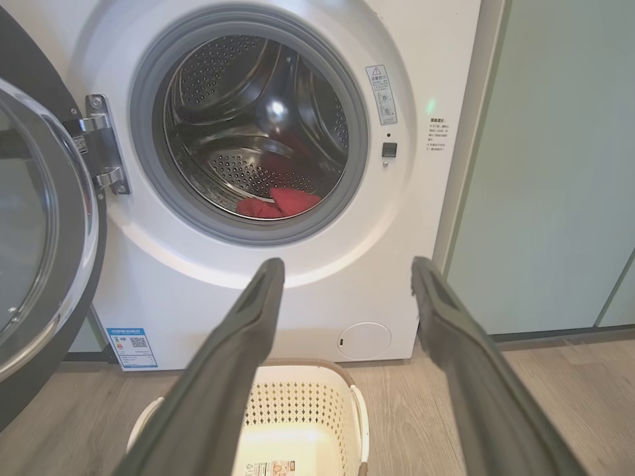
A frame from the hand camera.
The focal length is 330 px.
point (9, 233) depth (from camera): 36.1 centimeters.
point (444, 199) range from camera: 53.1 centimeters.
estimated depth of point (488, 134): 46.0 centimeters.
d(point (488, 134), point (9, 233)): 60.5 centimeters.
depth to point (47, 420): 66.0 centimeters.
